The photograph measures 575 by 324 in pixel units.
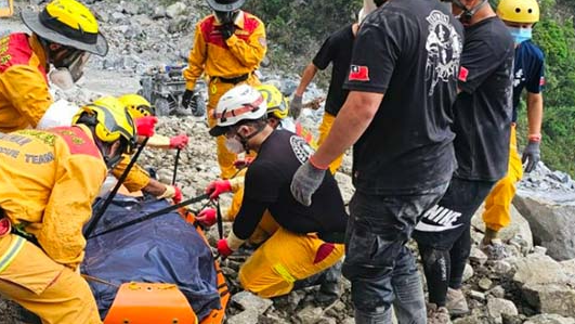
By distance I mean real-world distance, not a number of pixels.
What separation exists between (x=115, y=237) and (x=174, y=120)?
465 centimetres

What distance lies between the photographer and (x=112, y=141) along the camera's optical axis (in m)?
2.97

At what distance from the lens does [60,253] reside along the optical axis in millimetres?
2722

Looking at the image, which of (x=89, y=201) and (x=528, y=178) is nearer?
(x=89, y=201)

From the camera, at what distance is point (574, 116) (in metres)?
19.1

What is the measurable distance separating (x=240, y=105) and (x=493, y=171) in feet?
4.33

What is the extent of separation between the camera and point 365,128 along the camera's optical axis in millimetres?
2760

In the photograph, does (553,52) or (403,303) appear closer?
(403,303)

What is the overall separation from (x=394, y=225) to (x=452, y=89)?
0.64 metres

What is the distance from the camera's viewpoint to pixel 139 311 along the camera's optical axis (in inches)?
133

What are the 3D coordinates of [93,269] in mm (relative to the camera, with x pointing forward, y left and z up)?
(3550, 995, -550)

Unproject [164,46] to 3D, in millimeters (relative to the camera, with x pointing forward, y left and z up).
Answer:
(15689, 2828, 2653)

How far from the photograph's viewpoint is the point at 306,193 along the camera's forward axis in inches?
120

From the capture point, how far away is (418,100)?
9.59 feet

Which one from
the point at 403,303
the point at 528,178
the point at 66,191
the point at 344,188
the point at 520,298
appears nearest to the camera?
the point at 66,191

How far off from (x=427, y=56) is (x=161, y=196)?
1.89 metres

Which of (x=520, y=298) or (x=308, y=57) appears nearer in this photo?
(x=520, y=298)

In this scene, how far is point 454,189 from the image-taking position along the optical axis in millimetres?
3550

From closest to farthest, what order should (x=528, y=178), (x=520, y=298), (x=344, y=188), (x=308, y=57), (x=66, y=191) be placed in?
1. (x=66, y=191)
2. (x=520, y=298)
3. (x=344, y=188)
4. (x=528, y=178)
5. (x=308, y=57)

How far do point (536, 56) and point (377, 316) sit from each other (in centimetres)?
211

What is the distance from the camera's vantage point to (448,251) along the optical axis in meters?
3.72

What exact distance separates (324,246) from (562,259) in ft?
9.20

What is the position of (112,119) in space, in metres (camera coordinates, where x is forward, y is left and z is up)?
(2.97, 0.76, 0.18)
